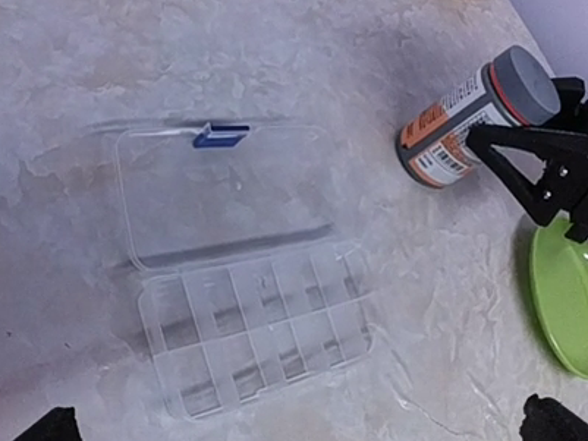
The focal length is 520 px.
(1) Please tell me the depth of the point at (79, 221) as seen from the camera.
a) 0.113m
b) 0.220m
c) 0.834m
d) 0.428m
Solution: b) 0.220m
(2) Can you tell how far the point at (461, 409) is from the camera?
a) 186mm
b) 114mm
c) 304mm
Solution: c) 304mm
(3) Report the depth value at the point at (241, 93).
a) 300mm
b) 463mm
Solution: a) 300mm
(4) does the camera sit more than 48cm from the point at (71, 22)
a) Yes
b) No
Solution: b) No
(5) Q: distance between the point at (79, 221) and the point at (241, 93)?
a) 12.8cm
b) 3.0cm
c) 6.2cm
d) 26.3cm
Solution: a) 12.8cm
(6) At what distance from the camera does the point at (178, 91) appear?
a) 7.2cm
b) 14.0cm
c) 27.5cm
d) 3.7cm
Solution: c) 27.5cm
